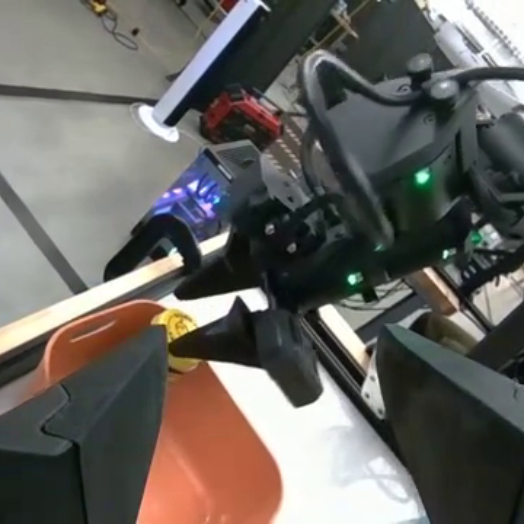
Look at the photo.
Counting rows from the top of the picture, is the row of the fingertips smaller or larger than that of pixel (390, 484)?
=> Smaller.
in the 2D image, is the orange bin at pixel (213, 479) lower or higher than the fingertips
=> Lower.
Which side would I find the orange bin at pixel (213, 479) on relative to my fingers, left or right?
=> Left.
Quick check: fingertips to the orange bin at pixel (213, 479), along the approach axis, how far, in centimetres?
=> ~23 cm.
